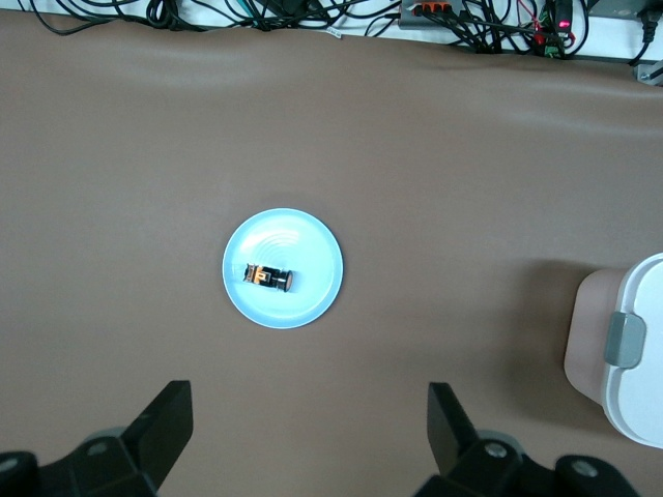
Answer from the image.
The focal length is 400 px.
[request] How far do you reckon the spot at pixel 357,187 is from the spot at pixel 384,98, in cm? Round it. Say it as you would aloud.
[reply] fifteen centimetres
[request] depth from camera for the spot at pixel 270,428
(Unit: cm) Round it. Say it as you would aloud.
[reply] sixty-three centimetres
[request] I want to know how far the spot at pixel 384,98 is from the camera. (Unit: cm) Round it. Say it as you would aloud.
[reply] sixty-four centimetres
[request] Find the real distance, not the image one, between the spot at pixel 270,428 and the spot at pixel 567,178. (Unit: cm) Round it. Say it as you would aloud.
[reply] sixty-one centimetres
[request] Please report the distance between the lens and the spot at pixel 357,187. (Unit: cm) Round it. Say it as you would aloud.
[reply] sixty-four centimetres
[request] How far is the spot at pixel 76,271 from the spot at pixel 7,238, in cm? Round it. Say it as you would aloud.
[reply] twelve centimetres
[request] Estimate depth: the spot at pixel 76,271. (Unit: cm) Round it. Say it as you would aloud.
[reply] sixty-four centimetres
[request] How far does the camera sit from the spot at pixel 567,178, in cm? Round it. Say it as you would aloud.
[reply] sixty-four centimetres
